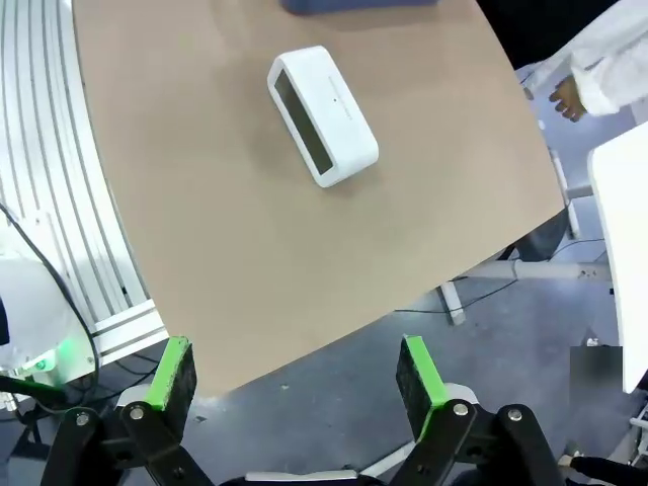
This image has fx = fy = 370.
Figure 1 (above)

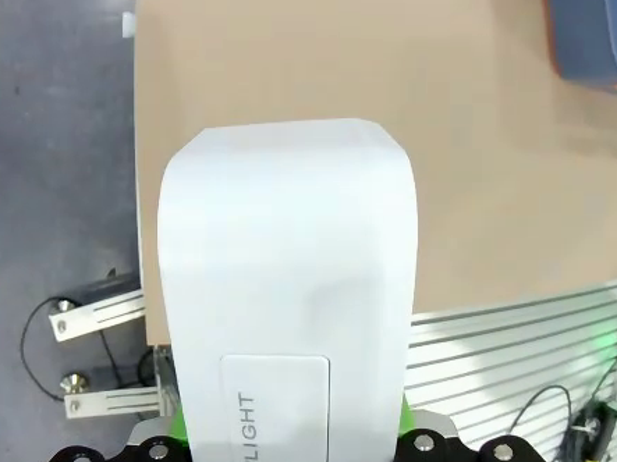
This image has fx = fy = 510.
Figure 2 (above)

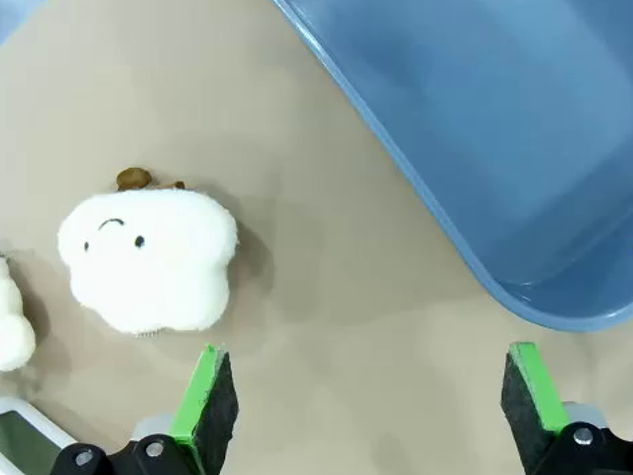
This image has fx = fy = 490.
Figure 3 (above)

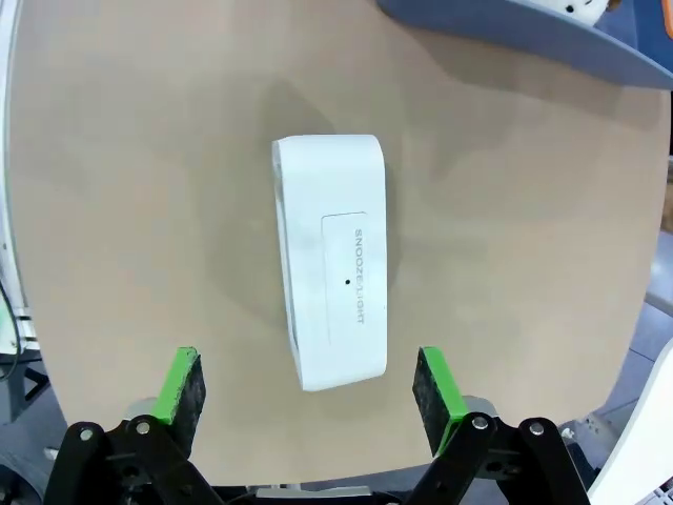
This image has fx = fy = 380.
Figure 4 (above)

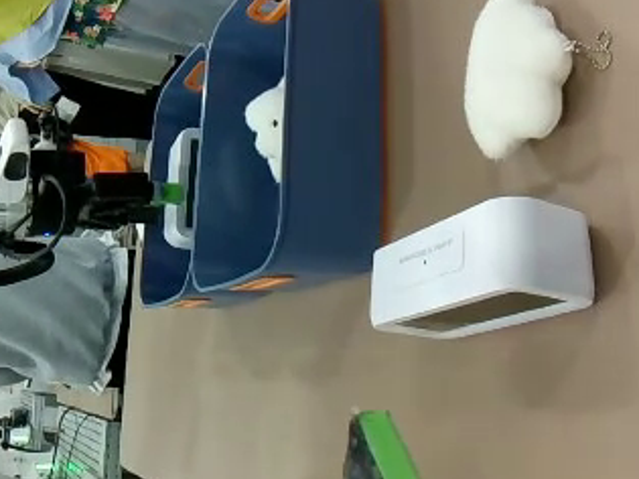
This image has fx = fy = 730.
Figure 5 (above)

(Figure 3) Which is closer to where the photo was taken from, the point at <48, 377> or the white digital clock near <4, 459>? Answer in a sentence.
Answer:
That would be the white digital clock near <4, 459>.
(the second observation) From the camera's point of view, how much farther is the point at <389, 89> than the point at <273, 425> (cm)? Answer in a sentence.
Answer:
The gap is 33.4 cm.
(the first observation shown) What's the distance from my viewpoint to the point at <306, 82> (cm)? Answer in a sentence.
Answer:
I'd say 31.4 cm.
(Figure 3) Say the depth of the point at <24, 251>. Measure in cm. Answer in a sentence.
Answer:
The depth is 27.9 cm.
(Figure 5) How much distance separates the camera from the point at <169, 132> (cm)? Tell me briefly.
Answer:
Roughly 90.9 cm.
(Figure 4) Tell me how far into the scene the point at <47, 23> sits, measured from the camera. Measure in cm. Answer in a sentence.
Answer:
It's about 16.4 cm away.
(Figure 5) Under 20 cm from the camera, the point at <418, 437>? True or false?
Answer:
false
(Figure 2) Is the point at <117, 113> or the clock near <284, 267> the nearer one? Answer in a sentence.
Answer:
The clock near <284, 267> is closer to the camera.
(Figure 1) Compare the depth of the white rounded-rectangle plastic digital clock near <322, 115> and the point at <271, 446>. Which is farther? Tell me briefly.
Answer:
Farther: the point at <271, 446>
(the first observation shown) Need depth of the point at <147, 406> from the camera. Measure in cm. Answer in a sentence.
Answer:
The camera is 9.1 cm from the point at <147, 406>.
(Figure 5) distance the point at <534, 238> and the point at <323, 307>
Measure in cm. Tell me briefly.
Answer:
roughly 32.4 cm
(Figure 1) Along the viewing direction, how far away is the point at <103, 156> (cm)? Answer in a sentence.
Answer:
I'd say 32.4 cm.
